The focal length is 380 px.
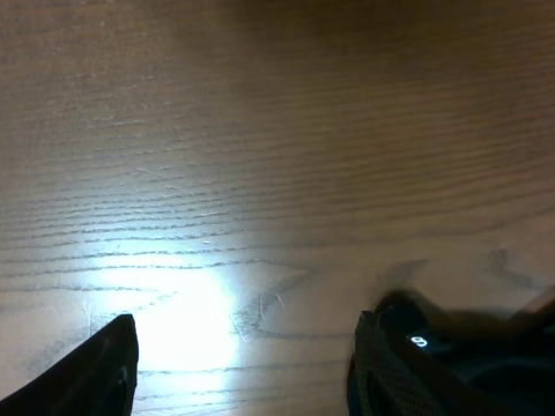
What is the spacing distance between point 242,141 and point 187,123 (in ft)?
0.104

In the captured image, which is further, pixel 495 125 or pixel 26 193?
pixel 495 125

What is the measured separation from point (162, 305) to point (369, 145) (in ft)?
0.527

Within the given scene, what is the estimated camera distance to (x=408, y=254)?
0.252m

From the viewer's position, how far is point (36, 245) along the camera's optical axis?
0.678 feet

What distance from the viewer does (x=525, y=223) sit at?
26.1 centimetres

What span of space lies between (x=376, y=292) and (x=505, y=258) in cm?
9.2

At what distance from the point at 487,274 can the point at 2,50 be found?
32.1 centimetres

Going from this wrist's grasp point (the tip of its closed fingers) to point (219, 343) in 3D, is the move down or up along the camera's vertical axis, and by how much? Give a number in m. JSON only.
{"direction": "down", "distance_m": 0.056}

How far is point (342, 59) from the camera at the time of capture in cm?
20.9

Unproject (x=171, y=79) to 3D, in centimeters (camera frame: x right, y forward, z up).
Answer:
(-5.7, 19.5, 6.9)

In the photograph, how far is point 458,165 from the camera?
0.788 ft

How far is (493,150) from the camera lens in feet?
0.793

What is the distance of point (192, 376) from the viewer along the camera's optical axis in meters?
0.250

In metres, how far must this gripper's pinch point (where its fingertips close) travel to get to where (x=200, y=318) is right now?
0.155

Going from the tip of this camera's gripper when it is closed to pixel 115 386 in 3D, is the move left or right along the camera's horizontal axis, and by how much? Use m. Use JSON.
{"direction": "left", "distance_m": 0.026}

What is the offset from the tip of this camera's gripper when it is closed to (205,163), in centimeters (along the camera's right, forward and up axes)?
(-3.3, 11.7, 6.0)

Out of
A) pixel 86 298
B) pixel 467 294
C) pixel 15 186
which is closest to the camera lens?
pixel 15 186

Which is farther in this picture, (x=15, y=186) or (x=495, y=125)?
(x=495, y=125)

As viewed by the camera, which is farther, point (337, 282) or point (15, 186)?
point (337, 282)

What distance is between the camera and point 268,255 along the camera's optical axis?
235 millimetres

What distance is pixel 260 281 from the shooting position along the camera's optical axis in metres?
0.239

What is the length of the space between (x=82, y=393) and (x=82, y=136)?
0.549ft

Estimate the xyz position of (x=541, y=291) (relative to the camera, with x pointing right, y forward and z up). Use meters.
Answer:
(0.185, 0.280, -0.059)

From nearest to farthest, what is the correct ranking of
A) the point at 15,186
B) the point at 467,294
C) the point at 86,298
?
the point at 15,186, the point at 86,298, the point at 467,294

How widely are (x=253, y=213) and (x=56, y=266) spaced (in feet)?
0.401

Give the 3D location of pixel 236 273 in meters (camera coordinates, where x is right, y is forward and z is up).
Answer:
(-0.026, 0.234, -0.041)
